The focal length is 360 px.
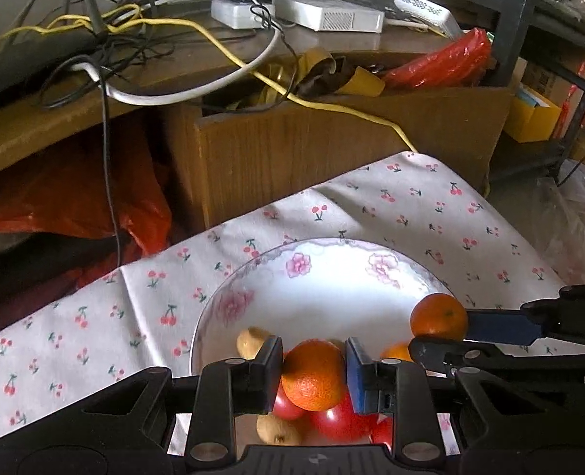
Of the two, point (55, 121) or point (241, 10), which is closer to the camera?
point (55, 121)

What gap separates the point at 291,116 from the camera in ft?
0.950

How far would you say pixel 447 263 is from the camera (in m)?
0.288

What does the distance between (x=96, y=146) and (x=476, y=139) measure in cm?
48.8

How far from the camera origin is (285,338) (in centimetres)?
23.3

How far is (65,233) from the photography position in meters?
0.304

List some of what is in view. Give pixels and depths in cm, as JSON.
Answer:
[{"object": "wooden desk", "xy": [53, 116], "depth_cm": 22.1}, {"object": "white floral bowl", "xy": [318, 270], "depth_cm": 25.8}]

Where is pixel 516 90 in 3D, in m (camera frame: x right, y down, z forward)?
(0.541, -0.377, 0.712)

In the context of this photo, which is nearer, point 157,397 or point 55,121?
point 157,397

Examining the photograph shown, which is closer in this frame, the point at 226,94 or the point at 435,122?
the point at 226,94

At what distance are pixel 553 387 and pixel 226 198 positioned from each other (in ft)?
0.920

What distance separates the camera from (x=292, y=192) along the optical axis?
348mm

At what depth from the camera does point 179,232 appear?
0.441 m

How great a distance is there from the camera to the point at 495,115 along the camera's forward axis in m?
0.420

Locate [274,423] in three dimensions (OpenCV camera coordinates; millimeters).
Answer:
(-10, 97, 171)

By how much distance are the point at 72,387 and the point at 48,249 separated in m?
0.193

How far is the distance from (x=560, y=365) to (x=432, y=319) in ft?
0.250

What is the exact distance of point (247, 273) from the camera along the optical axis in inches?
9.46
